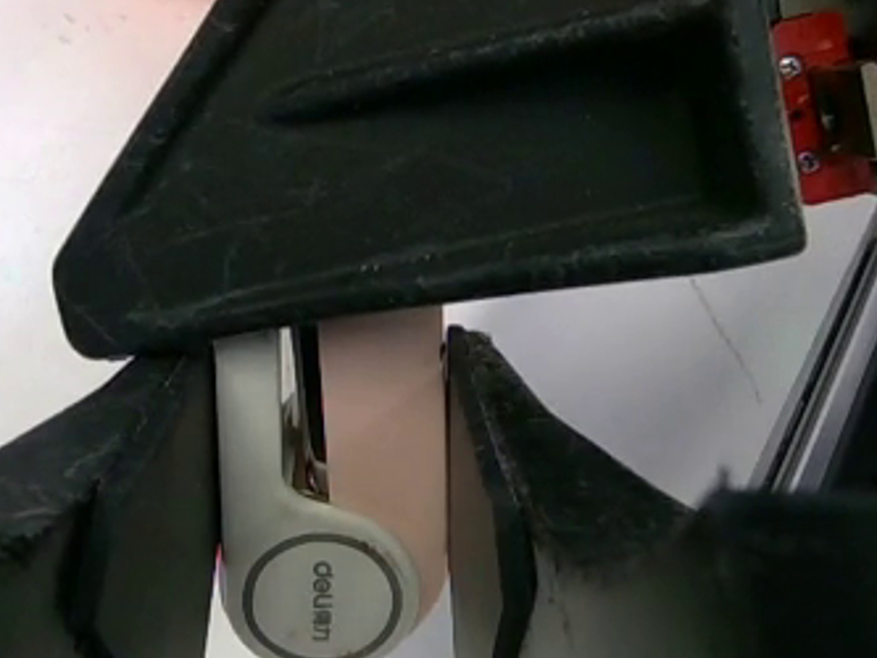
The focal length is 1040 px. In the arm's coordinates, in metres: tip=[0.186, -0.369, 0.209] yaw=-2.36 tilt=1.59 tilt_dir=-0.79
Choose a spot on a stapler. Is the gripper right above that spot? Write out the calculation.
Stapler: at (388, 435)
Spot straight below the gripper: (337, 349)
Error right in the picture ≈ 0.005 m
Error up in the picture ≈ -0.019 m
Picture right, in the arm's axes = (cos(yaw), sin(yaw)) = (cos(-2.36), sin(-2.36)) = (-0.710, -0.704)
Picture up, in the arm's axes = (-sin(yaw), cos(yaw)) = (0.704, -0.710)
Move = error right × picture right + error up × picture up = 0.005 × (-0.710, -0.704) + (-0.019) × (0.704, -0.710) = (-0.017, 0.010) m
Target = tip + move = (0.186, -0.369) + (-0.017, 0.010) = (0.169, -0.359) m
Length of the move = √((-0.017)² + 0.010²) = 0.01972 m
Lined up (within 0.02 m)? 0.01972 < 0.02, so yes
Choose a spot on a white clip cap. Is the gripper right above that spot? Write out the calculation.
White clip cap: at (317, 588)
Spot straight below the gripper: (337, 349)
Error right in the picture ≈ -0.001 m
Error up in the picture ≈ -0.033 m
Picture right, in the arm's axes = (cos(yaw), sin(yaw)) = (cos(-2.36), sin(-2.36)) = (-0.710, -0.704)
Picture up, in the arm's axes = (-sin(yaw), cos(yaw)) = (0.704, -0.710)
Move = error right × picture right + error up × picture up = -0.001 × (-0.710, -0.704) + (-0.033) × (0.704, -0.710) = (-0.023, 0.024) m
Target = tip + move = (0.186, -0.369) + (-0.023, 0.024) = (0.163, -0.345) m
Length of the move = √((-0.023)² + 0.024²) = 0.033 m
Lined up (within 0.02 m)? 0.033 ≥ 0.02, so no
